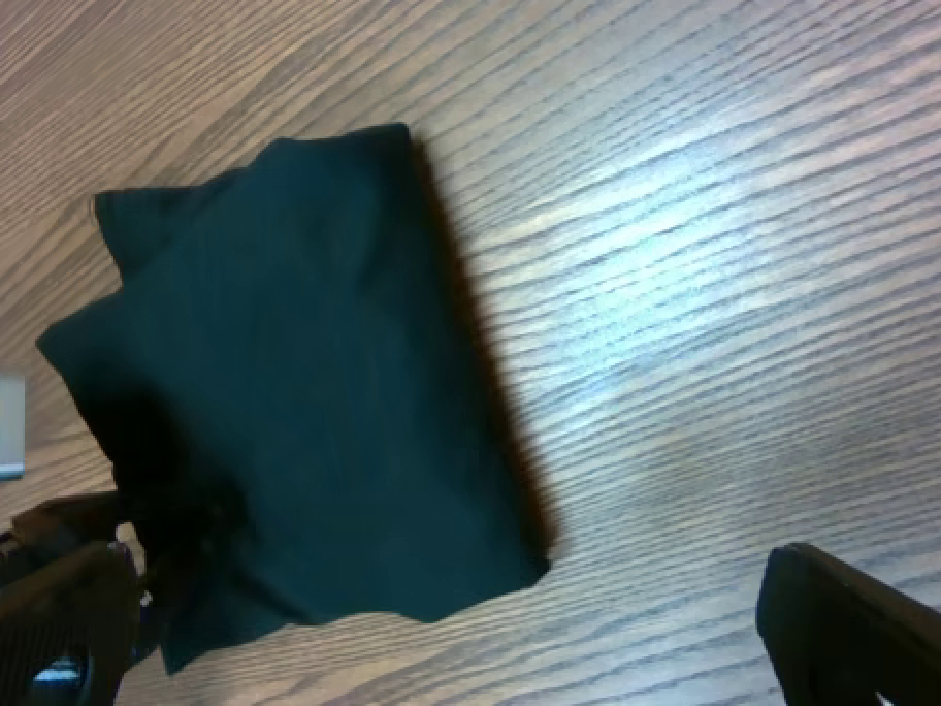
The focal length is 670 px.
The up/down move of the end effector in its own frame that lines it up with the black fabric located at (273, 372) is 2 inches down.
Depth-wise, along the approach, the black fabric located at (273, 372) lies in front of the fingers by 6 inches.
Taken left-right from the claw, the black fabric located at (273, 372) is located 3 inches left.
